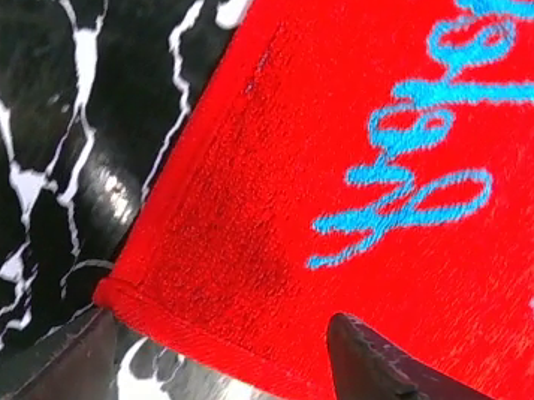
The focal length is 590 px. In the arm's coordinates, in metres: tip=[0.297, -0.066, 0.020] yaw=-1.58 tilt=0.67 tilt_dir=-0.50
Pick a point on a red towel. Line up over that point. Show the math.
Red towel: at (440, 144)
Spot straight below the gripper: (203, 315)
Offset right in the picture ~ 0.071 m
Offset up in the picture ~ 0.045 m
Picture right, in the arm's axes = (cos(yaw), sin(yaw)) = (cos(-1.58), sin(-1.58)) = (-0.009, -1.000)
Picture up, in the arm's axes = (-sin(yaw), cos(yaw)) = (1.000, -0.009)
Move = offset right * picture right + offset up * picture up = 0.071 * (-0.009, -1.000) + 0.045 * (1.000, -0.009) = (0.044, -0.071) m
New position = tip + move = (0.297, -0.066) + (0.044, -0.071) = (0.341, -0.137) m
Distance to move = sqrt(0.044**2 + (-0.071)**2) = 0.084 m
Lined up already (within 0.02 m)? 0.084 >= 0.02, so no
